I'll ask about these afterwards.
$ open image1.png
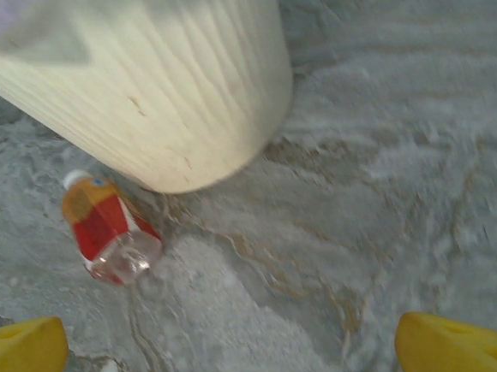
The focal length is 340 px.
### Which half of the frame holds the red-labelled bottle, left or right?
left

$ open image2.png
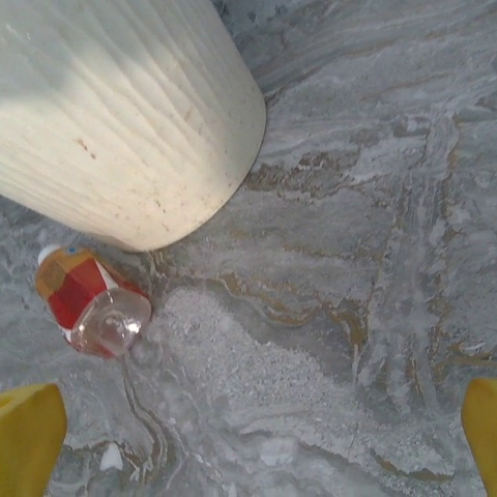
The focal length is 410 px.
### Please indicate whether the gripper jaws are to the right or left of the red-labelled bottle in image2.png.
right

